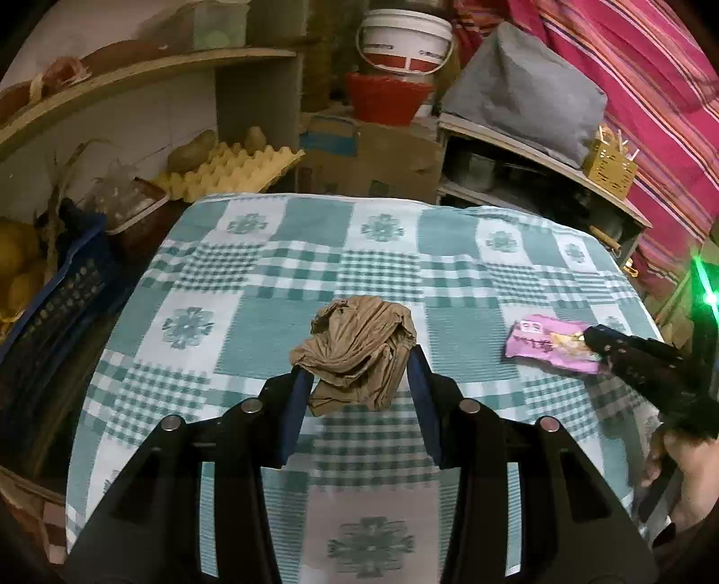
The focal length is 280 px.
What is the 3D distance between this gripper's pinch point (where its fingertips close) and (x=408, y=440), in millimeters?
75

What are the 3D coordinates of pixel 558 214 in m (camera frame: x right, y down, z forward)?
(0.620, -0.221, 0.679)

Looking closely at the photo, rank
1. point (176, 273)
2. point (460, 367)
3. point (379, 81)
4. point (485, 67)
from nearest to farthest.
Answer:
point (460, 367)
point (176, 273)
point (379, 81)
point (485, 67)

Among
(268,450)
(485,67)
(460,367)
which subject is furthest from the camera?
(485,67)

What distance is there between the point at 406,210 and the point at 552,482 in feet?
1.045

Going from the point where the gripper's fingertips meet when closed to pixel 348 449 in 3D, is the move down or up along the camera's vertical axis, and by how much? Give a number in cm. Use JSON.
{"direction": "down", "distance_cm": 6.5}

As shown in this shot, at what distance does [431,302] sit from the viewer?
243mm

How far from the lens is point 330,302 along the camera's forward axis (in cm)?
23.0

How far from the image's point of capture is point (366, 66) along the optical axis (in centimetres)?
65.3

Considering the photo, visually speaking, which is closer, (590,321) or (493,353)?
(493,353)

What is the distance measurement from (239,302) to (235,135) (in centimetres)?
63.1

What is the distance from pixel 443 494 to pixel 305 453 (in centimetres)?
8.9

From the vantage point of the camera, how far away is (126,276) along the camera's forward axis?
11.56 inches

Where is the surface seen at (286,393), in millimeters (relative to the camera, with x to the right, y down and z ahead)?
(-23, 34, 81)

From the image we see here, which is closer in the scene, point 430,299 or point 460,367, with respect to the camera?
point 460,367

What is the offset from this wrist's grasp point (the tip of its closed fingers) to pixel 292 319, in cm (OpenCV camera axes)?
(-5.2, -0.9, 8.3)

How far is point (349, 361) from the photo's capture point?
10.8cm

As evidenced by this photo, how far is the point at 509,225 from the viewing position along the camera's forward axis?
0.346 meters

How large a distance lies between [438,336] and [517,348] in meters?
0.071

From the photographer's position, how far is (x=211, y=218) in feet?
0.979

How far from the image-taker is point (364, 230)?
30.4 cm

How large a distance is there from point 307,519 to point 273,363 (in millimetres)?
110

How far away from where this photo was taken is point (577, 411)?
0.165 meters

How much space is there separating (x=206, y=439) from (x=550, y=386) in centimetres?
24.3

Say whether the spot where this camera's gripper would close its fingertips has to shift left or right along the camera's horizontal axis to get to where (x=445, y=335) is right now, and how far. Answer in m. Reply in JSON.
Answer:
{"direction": "right", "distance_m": 0.070}

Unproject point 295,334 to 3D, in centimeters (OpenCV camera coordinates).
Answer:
(-4.9, 3.7, 20.4)

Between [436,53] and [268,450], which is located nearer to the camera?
[268,450]
